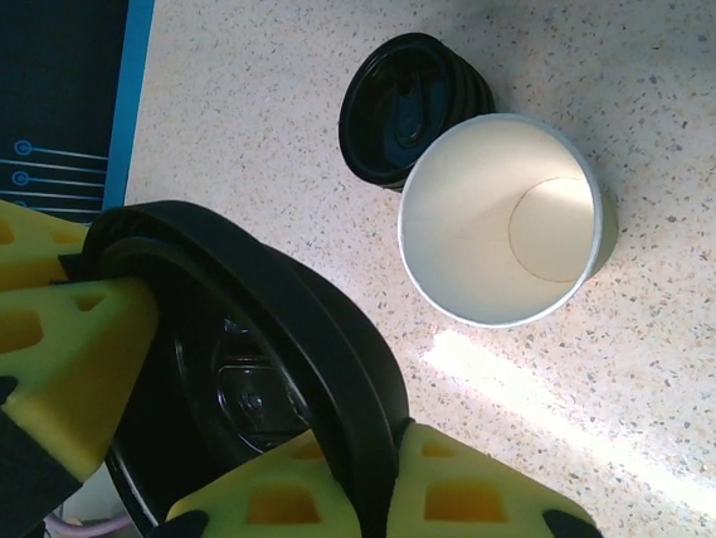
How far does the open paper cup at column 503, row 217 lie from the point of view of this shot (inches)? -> 11.9
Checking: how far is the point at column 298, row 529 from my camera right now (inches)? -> 2.3
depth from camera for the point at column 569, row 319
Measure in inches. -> 11.3
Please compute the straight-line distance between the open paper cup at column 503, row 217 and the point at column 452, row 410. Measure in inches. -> 5.4
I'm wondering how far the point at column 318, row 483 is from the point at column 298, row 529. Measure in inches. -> 0.5
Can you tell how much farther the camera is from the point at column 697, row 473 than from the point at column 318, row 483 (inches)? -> 7.1
